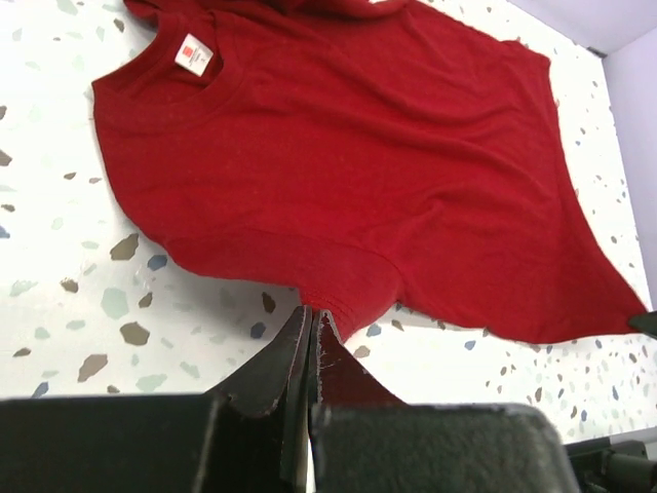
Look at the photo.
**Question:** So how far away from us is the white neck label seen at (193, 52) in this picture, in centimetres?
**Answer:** 34.7

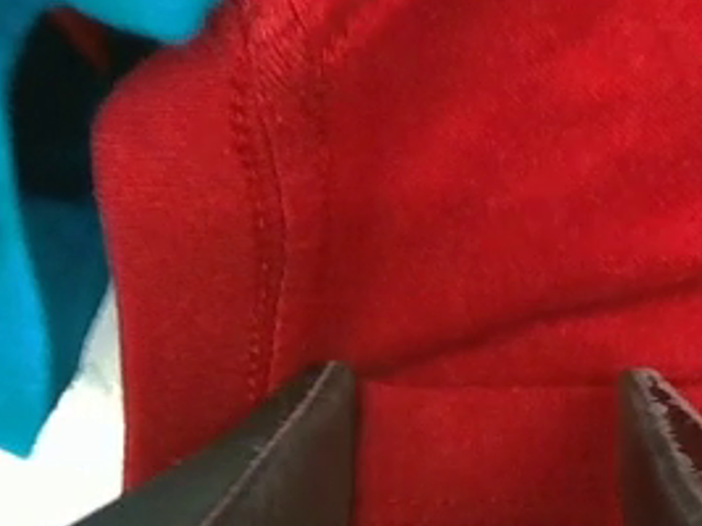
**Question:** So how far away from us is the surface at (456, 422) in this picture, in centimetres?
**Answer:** 13.5

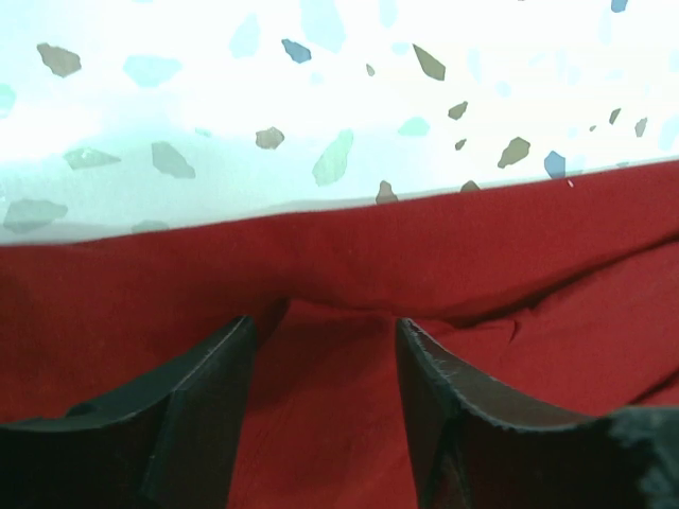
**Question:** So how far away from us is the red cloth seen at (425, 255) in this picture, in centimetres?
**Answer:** 17.1

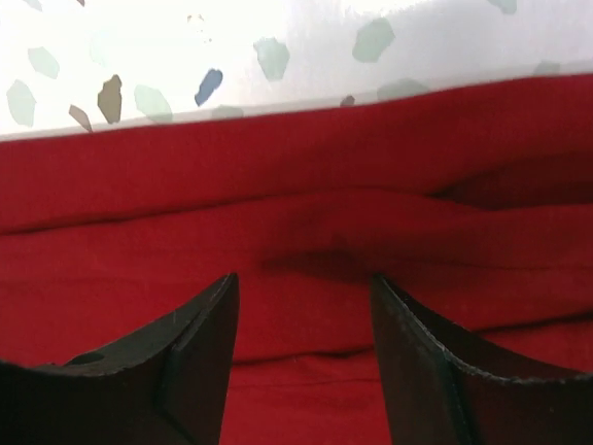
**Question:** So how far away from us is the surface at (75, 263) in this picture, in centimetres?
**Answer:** 19.5

